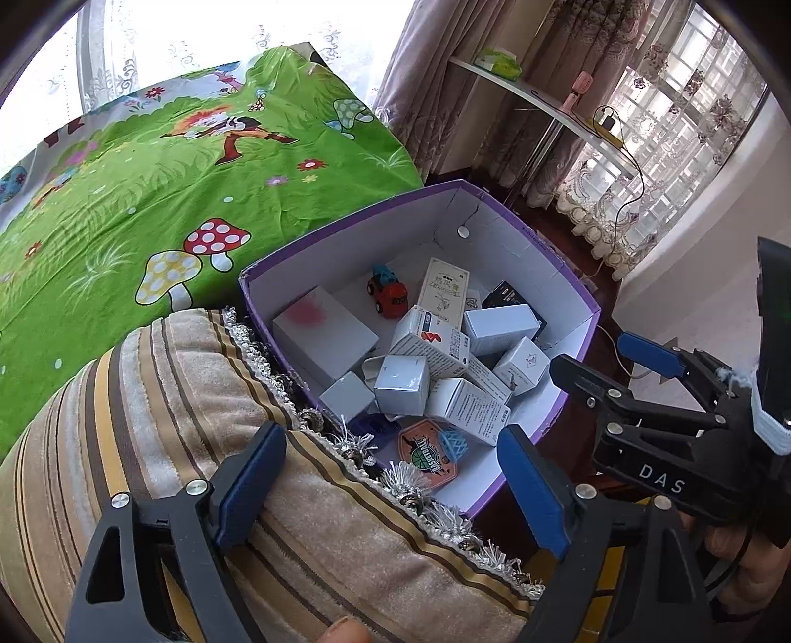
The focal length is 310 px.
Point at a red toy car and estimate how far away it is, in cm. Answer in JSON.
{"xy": [385, 289], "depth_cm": 33.7}
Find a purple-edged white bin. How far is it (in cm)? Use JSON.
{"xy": [410, 228], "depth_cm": 36.1}
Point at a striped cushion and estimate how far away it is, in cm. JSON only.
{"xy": [149, 418], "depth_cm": 9.4}
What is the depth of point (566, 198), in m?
1.324
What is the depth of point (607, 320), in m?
1.223
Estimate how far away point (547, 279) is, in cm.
34.1
